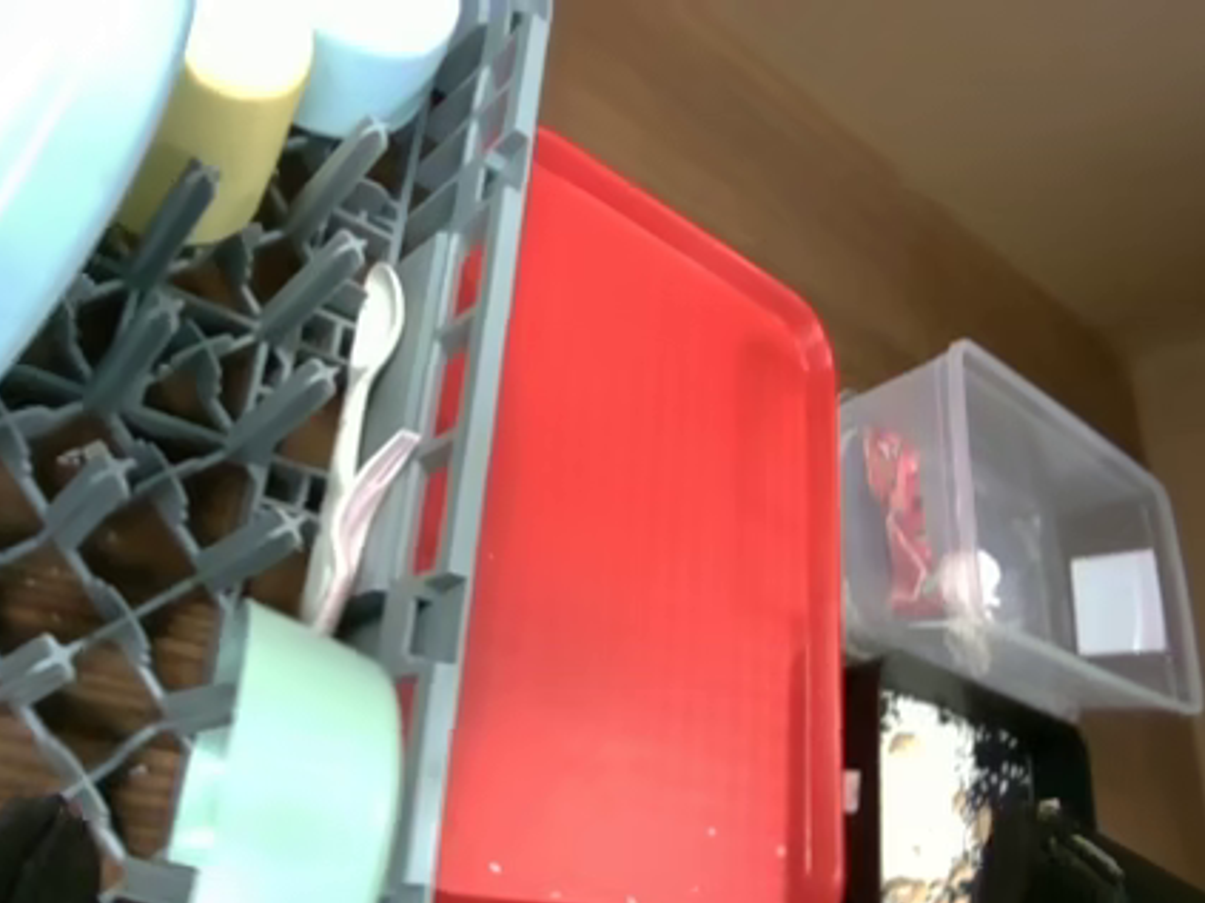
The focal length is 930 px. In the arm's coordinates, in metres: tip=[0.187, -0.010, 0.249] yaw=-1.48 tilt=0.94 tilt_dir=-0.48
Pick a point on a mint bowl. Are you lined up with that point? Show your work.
Mint bowl: at (294, 827)
Going straight down, the gripper lands at: (52, 804)
Offset right in the picture: about 0.037 m
Offset up in the picture: about -0.003 m
Picture right, in the arm's axes = (cos(yaw), sin(yaw)) = (cos(-1.48), sin(-1.48)) = (0.091, -0.996)
Picture up, in the arm's axes = (-sin(yaw), cos(yaw)) = (0.996, 0.091)
Move = offset right * picture right + offset up * picture up = 0.037 * (0.091, -0.996) + (-0.003) * (0.996, 0.091) = (0.000, -0.037) m
New position = tip + move = (0.187, -0.010) + (0.000, -0.037) = (0.187, -0.047) m
Length of the move = sqrt(0.000^2 + (-0.037)^2) = 0.037 m
Lined up (within 0.02 m)? 0.037 >= 0.02, so no
